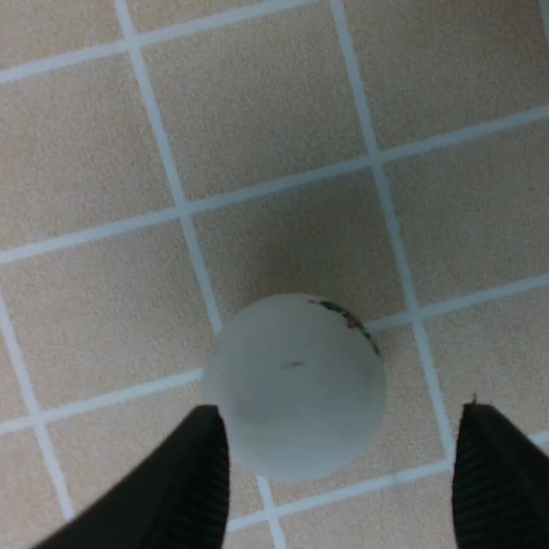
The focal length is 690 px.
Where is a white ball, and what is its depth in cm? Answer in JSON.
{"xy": [293, 382], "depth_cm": 13.4}
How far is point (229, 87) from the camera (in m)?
0.162
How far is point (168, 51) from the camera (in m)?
0.161
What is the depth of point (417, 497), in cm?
17.6
